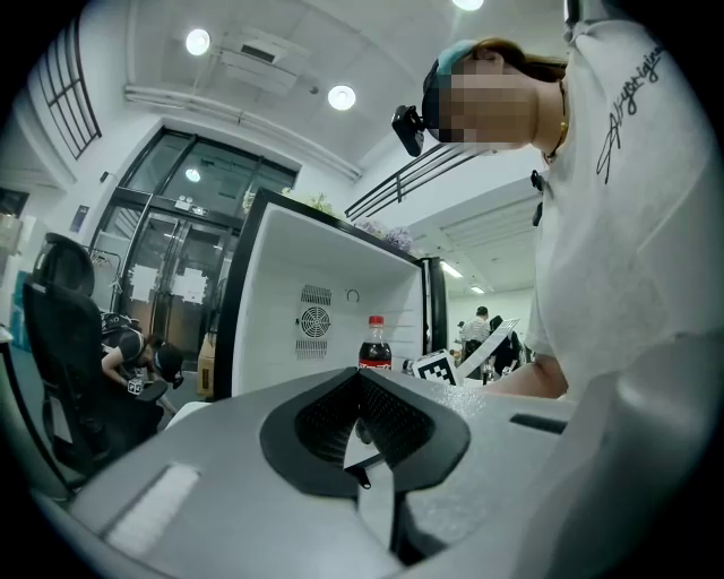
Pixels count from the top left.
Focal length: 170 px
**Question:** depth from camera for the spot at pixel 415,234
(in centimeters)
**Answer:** 242.2 cm

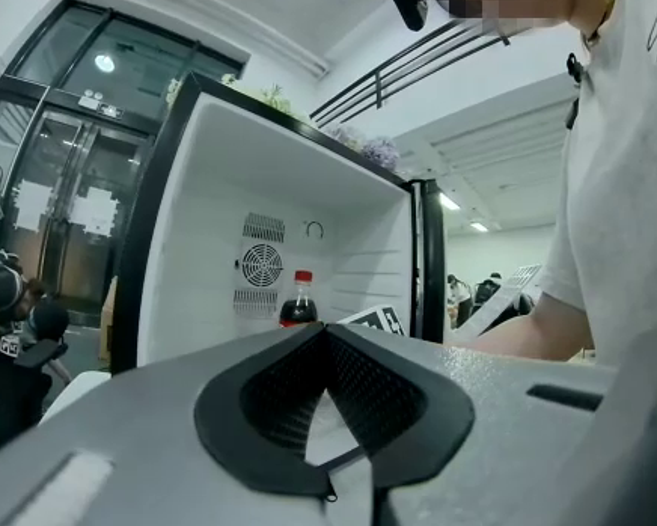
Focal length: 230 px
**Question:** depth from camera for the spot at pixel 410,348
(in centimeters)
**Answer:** 8.7 cm

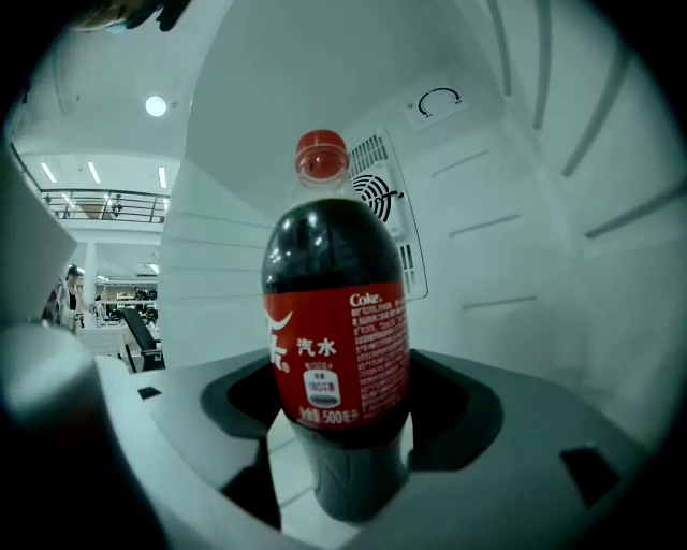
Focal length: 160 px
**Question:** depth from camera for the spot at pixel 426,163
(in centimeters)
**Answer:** 12.8 cm

